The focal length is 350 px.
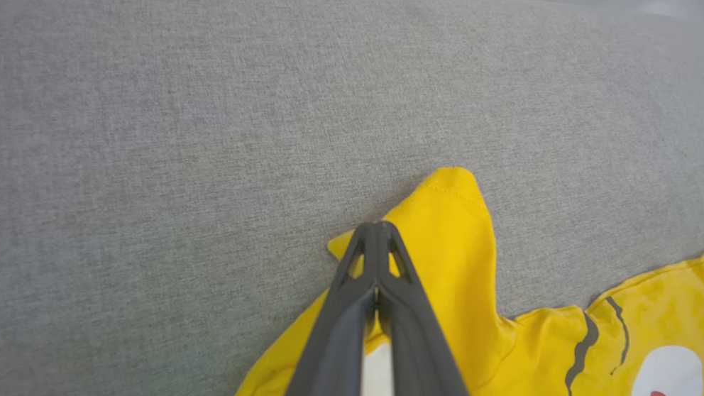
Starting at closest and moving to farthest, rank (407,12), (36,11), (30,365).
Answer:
1. (30,365)
2. (36,11)
3. (407,12)

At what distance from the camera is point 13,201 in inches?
5.12

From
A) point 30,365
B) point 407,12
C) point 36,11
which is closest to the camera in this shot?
point 30,365

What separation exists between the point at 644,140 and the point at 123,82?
32.5cm

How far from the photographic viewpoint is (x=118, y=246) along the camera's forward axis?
5.43 inches

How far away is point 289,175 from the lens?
16.6 cm

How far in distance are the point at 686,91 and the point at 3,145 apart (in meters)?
0.45

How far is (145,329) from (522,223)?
195 mm

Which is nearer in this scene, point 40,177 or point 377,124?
point 40,177

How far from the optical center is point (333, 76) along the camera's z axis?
0.604 feet

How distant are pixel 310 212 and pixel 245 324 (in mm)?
57

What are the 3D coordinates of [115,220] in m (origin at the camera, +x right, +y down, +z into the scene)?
(-0.095, 0.009, 0.139)

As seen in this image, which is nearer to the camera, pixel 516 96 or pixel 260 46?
pixel 260 46

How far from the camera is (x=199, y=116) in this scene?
0.16 meters

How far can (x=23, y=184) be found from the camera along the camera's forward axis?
0.435ft

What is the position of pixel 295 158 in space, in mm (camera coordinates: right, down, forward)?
(-27, -19, 168)

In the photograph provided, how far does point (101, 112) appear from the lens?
0.482 ft

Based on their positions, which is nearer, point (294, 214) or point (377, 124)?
point (294, 214)

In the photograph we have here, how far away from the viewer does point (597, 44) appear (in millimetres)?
264

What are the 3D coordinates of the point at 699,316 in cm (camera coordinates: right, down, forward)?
(24.0, 8.2, 21.9)

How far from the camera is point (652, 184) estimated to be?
233 mm

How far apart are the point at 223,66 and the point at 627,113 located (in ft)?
0.90

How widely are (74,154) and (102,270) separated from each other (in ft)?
0.16
